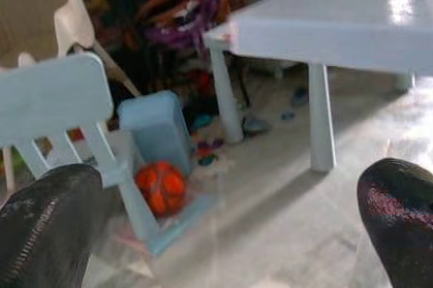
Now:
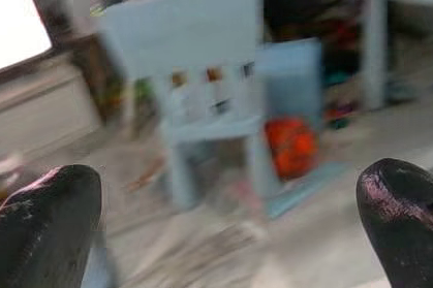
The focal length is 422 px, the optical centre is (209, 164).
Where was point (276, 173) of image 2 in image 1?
[152, 214]
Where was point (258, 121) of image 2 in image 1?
[126, 170]
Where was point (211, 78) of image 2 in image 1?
[75, 138]
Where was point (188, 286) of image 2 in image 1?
out of view
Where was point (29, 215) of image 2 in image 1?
on the gripper
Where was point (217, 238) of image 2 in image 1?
[106, 285]
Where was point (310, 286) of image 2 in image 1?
out of view
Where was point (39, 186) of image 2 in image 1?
on the gripper
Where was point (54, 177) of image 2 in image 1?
on the gripper
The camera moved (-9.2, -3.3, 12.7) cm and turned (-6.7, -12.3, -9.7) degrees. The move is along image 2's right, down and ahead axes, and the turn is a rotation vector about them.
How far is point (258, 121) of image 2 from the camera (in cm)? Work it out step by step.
In image 1: (126, 170)
Lens distortion: small
Corrected for the turn = (126, 170) rotated by (6.7, 12.3, 9.7) degrees = (221, 115)
Disparity in x = 221 - 258 = -37 px
Pixels from centre = 221 - 209 = 12 px
Depth = (focal length × move right - pixels from centre × move ahead) / disparity = (422 × (-9.2) - 12 × 12.7) / (-37) = (-3882.4 - 152.4) / (-37) = -4034.8 / (-37) = 109.0 cm
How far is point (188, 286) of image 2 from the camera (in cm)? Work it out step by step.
In image 1: out of view, so can't triangulate
Depth ≈ 103.5 cm
